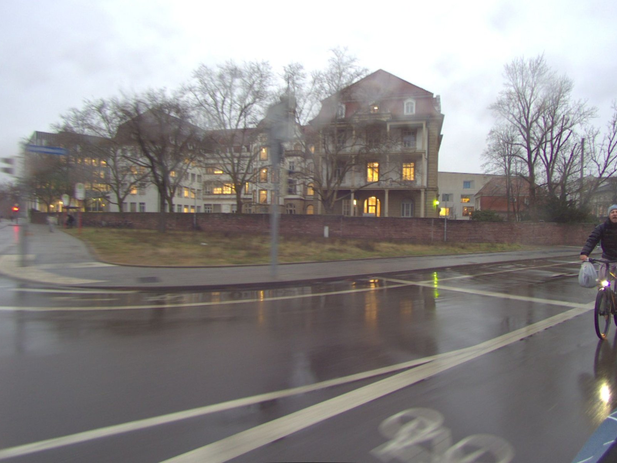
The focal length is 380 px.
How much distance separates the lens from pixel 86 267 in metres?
11.5

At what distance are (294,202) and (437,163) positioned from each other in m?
35.4

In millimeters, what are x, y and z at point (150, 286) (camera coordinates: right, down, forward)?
(-3803, 1277, 9290)

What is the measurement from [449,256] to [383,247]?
11.1 ft

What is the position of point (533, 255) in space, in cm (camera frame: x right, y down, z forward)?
(1322, 133, 2238)

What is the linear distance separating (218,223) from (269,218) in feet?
22.9

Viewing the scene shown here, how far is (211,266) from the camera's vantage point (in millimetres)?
12487

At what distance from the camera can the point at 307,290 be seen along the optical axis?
950 cm

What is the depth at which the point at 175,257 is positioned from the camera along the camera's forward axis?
13762 millimetres

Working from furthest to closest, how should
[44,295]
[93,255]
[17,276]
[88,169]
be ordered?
1. [88,169]
2. [93,255]
3. [17,276]
4. [44,295]

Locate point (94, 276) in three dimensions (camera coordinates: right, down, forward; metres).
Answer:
(-5.66, 1.15, 10.23)

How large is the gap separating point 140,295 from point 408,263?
10.5 meters

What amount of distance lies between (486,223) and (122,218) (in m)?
46.9

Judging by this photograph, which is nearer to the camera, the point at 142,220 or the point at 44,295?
the point at 44,295

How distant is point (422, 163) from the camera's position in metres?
50.2

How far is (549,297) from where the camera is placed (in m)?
8.78

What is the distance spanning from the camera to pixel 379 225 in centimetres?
3911

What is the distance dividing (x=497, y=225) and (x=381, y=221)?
11.3m

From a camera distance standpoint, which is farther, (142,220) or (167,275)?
(142,220)

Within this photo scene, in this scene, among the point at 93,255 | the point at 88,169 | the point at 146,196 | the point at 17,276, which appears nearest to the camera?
the point at 17,276

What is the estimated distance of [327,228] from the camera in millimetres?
40483

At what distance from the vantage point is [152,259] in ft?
42.2

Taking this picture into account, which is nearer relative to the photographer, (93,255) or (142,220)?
(93,255)
